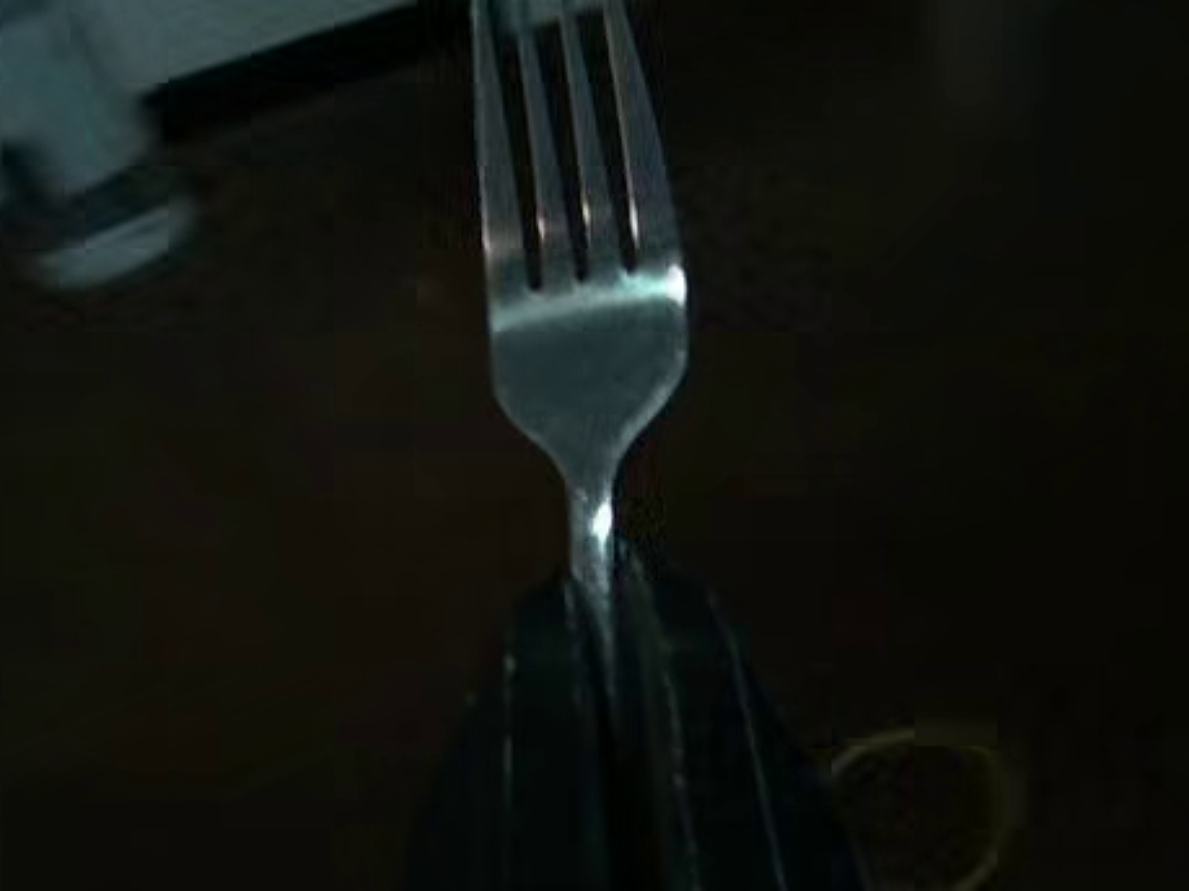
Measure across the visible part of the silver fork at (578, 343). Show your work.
Real span ~ 2.1 cm
Edges: (490, 349), (684, 336)
Span in pixels = sqrt((684 - 490)**2 + (349 - 336)**2) = 194 px
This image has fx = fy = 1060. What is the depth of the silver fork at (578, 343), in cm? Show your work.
Distance from the camera = focal length * real span / span in pixels = 1060 * 2.1 / 194 = 11.5 cm
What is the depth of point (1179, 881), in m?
0.19
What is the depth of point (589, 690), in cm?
8.4
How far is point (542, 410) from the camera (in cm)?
11.4
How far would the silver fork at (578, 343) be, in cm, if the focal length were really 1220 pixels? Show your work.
Distance from the camera = focal length * real span / span in pixels = 1220 * 2.1 / 194 = 13.2 cm
